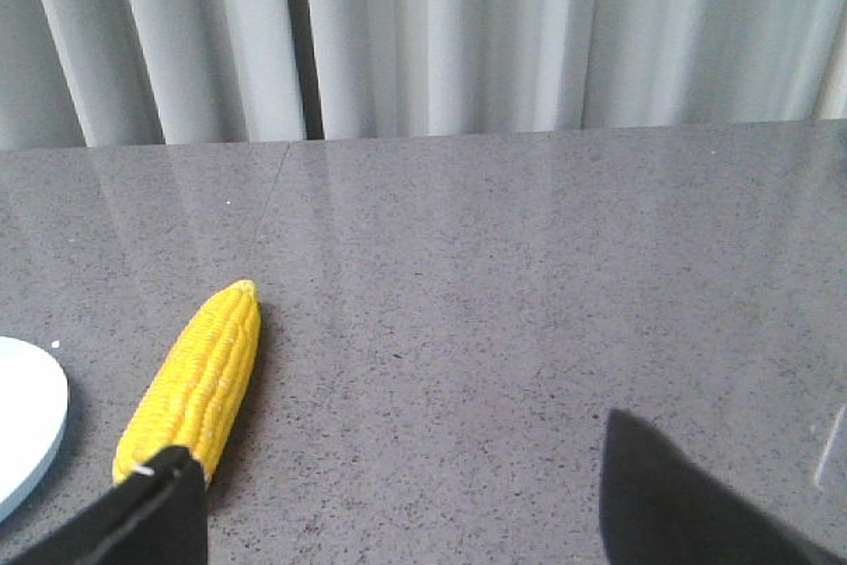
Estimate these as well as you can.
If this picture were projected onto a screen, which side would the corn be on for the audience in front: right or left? left
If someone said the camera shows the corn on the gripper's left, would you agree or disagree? agree
